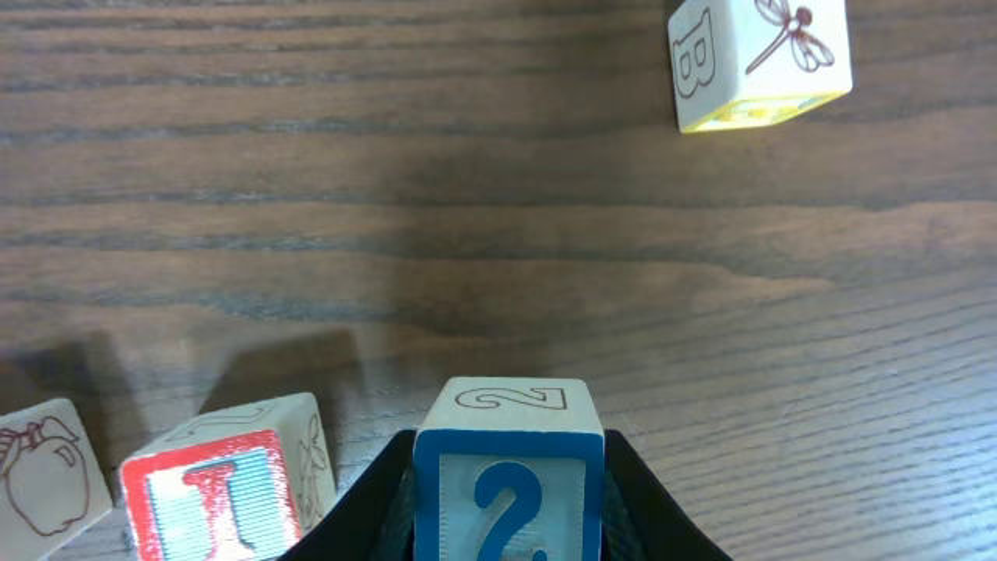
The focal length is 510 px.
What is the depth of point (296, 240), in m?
0.127
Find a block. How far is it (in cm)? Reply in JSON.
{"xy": [510, 441], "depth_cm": 7.9}
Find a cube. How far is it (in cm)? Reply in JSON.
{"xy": [53, 496], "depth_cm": 10.7}
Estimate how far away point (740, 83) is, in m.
0.110
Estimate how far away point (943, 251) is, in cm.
15.0
